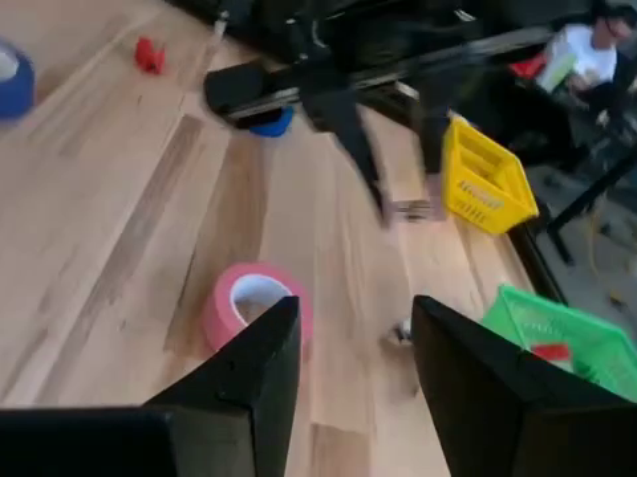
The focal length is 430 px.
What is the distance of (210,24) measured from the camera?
537 millimetres

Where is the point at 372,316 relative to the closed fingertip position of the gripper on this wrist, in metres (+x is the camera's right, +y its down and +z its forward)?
(0.029, 0.040, 0.214)

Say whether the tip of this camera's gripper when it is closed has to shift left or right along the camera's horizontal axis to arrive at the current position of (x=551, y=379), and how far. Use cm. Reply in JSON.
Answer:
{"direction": "right", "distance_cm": 2.4}

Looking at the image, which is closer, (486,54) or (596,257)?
(486,54)

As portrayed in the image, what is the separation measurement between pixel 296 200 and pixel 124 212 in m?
0.15

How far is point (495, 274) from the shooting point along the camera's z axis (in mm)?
457

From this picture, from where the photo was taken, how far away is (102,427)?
0.04 metres

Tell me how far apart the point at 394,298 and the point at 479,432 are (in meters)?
0.28

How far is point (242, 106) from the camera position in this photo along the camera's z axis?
215 mm

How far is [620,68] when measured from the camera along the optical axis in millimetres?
2372

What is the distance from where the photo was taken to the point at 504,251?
0.51 metres

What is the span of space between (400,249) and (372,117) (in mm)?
263

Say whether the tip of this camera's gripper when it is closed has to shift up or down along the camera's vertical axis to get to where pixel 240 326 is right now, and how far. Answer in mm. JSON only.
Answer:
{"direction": "down", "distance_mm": 28}

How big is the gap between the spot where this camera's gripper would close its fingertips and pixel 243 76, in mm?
147

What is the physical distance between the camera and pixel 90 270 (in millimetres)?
237

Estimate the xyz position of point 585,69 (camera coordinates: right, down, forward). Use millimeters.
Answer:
(1404, -889, 2227)

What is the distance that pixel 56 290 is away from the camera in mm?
221

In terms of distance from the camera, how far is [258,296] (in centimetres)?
27.2

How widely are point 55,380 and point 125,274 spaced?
6.9 centimetres

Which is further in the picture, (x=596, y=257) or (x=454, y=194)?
(x=596, y=257)

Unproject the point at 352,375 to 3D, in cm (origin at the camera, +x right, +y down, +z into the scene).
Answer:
(2.2, 8.8, 27.5)

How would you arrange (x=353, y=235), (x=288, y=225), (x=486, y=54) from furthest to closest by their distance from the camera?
(x=353, y=235)
(x=288, y=225)
(x=486, y=54)

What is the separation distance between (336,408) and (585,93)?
2.67 meters

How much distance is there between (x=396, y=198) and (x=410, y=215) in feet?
0.64

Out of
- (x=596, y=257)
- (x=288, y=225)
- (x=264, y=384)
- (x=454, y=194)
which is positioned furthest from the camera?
(x=596, y=257)

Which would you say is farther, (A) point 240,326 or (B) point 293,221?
(B) point 293,221

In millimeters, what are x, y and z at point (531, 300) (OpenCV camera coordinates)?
(168, 49, 335)
